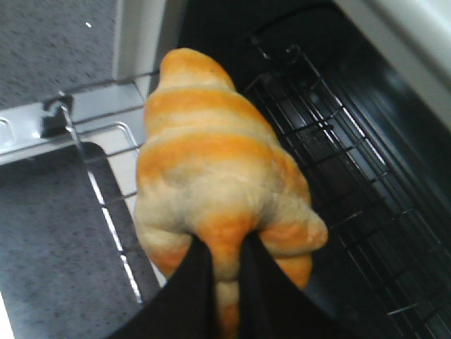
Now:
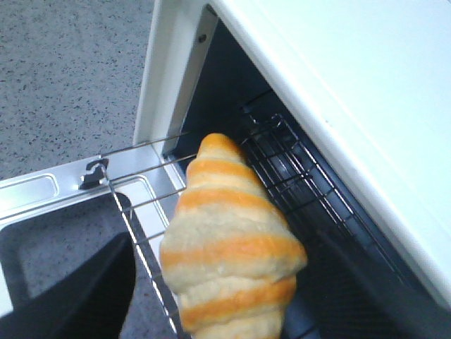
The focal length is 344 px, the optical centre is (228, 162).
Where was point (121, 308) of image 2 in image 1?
on the gripper
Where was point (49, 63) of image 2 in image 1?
out of view
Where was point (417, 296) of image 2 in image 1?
on the gripper
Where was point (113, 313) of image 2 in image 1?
on the gripper
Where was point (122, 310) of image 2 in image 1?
on the gripper
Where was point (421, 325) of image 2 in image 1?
on the gripper
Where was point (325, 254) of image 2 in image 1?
on the gripper
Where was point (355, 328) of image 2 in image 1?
on the gripper
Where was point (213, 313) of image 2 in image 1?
on the gripper
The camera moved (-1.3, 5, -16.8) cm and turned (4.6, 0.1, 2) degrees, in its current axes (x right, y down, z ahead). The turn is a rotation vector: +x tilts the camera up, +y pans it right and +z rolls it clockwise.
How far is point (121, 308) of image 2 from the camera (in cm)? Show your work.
Same point in image 1: it moves with the camera, so can't triangulate
Depth ≈ 9.8 cm
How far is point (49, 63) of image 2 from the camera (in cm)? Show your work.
Same point in image 1: out of view, so can't triangulate
Depth ≈ 39.6 cm
